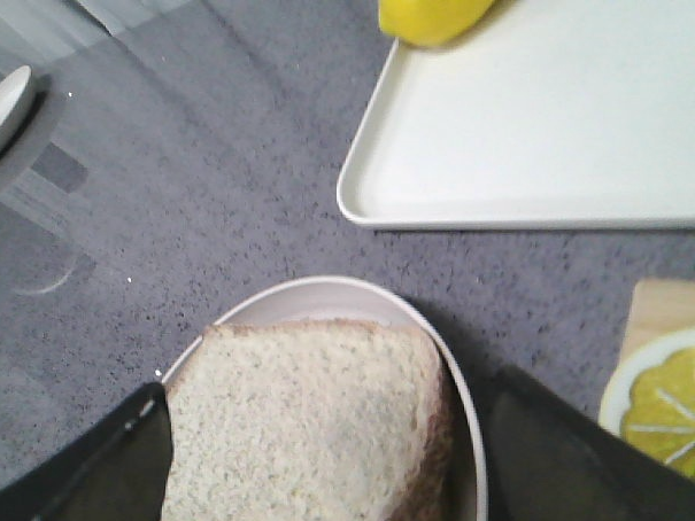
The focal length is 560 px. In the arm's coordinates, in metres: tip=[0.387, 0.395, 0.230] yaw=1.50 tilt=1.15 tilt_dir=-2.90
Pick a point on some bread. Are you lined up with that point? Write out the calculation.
Bread: at (310, 425)
Spot straight below the gripper: (499, 514)
Offset right in the picture ≈ -0.056 m
Offset up in the picture ≈ 0.036 m
Picture right, in the arm's axes = (cos(yaw), sin(yaw)) = (cos(1.50), sin(1.50)) = (0.071, 0.997)
Picture up, in the arm's axes = (-sin(yaw), cos(yaw)) = (-0.997, 0.071)
Move = offset right × picture right + offset up × picture up = -0.056 × (0.071, 0.997) + 0.036 × (-0.997, 0.071) = (-0.040, -0.053) m
Goal = tip + move = (0.387, 0.395) + (-0.040, -0.053) = (0.347, 0.342) m
Length of the move = √((-0.040)² + (-0.053)²) = 0.066 m
Lined up (within 0.02 m)? 0.066 ≥ 0.02, so no
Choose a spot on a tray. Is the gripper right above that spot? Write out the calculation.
Tray: at (550, 119)
Spot straight below the gripper: (499, 514)
Offset right in the picture ≈ 0.054 m
Offset up in the picture ≈ 0.173 m
Picture right, in the arm's axes = (cos(yaw), sin(yaw)) = (cos(1.50), sin(1.50)) = (0.071, 0.997)
Picture up, in the arm's axes = (-sin(yaw), cos(yaw)) = (-0.997, 0.071)
Move = offset right × picture right + offset up × picture up = 0.054 × (0.071, 0.997) + 0.173 × (-0.997, 0.071) = (-0.169, 0.066) m
Goal = tip + move = (0.387, 0.395) + (-0.169, 0.066) = (0.218, 0.461) m
Length of the move = √((-0.169)² + 0.066²) = 0.181 m
Lined up (within 0.02 m)? 0.181 ≥ 0.02, so no
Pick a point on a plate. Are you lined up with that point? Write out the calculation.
Plate: at (323, 297)
Spot straight below the gripper: (499, 514)
Offset right in the picture ≈ -0.068 m
Offset up in the picture ≈ 0.113 m
Picture right, in the arm's axes = (cos(yaw), sin(yaw)) = (cos(1.50), sin(1.50)) = (0.071, 0.997)
Picture up, in the arm's axes = (-sin(yaw), cos(yaw)) = (-0.997, 0.071)
Move = offset right × picture right + offset up × picture up = -0.068 × (0.071, 0.997) + 0.113 × (-0.997, 0.071) = (-0.117, -0.060) m
Goal = tip + move = (0.387, 0.395) + (-0.117, -0.060) = (0.270, 0.335) m
Length of the move = √((-0.117)² + (-0.060)²) = 0.131 m
Lined up (within 0.02 m)? 0.131 ≥ 0.02, so no
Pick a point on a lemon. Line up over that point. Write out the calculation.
Lemon: at (427, 23)
Spot straight below the gripper: (499, 514)
Offset right in the picture ≈ 0.016 m, after correcting for the viewing angle (in raw pixels, the point is left of the landing spot)
Offset up in the picture ≈ 0.265 m
Picture right, in the arm's axes = (cos(yaw), sin(yaw)) = (cos(1.50), sin(1.50)) = (0.071, 0.997)
Picture up, in the arm's axes = (-sin(yaw), cos(yaw)) = (-0.997, 0.071)
Move = offset right × picture right + offset up × picture up = 0.016 × (0.071, 0.997) + 0.265 × (-0.997, 0.071) = (-0.263, 0.035) m
Goal = tip + move = (0.387, 0.395) + (-0.263, 0.035) = (0.124, 0.430) m
Length of the move = √((-0.263)² + 0.035²) = 0.265 m
Lined up before moving (within 0.02 m)? 0.265 ≥ 0.02, so no
